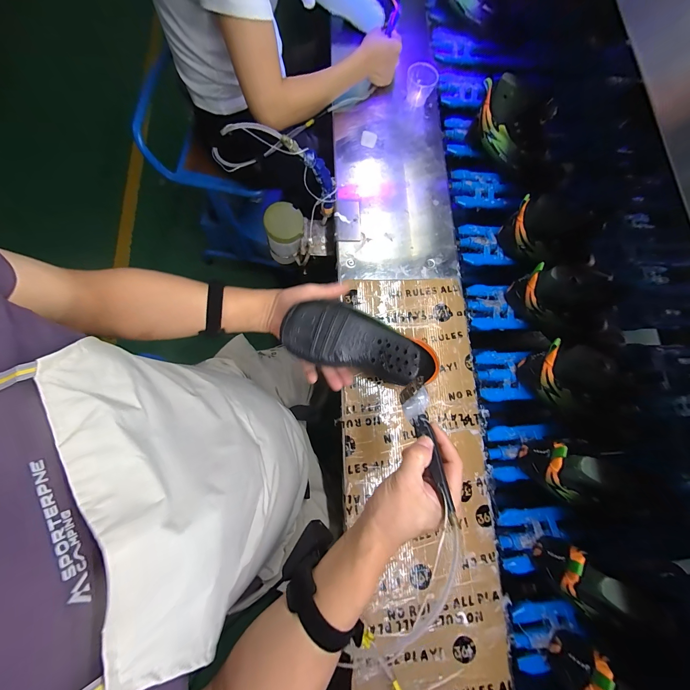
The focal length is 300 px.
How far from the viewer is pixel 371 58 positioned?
60.2 cm

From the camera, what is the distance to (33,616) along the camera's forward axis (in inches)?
5.62

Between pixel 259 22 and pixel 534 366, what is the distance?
0.73 m

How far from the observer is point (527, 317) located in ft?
1.96

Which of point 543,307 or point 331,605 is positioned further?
point 543,307

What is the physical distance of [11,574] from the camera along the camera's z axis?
0.467 feet

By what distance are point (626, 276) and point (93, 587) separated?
988 millimetres

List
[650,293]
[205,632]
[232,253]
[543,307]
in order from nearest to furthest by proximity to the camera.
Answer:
1. [205,632]
2. [543,307]
3. [650,293]
4. [232,253]

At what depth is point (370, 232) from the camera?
584 millimetres

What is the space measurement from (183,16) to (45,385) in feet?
2.34

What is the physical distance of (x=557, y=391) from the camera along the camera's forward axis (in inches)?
20.64

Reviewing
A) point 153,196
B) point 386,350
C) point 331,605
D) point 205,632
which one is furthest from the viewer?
point 153,196

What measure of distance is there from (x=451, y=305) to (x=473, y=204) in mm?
286

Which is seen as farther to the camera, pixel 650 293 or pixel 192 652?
pixel 650 293

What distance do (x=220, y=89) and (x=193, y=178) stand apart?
0.28 m

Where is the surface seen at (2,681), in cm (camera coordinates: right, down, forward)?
(-14.8, 14.5, 12.8)

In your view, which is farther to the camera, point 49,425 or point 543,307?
point 543,307

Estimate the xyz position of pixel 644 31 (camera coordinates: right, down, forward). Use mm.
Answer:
(700, -731, 693)

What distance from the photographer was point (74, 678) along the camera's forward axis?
142 mm

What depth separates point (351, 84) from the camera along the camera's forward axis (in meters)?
0.61

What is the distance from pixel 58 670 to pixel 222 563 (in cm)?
9.3

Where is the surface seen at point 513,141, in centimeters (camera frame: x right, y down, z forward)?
(36.2, -43.9, 63.9)

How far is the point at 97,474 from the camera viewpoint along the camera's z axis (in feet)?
0.60
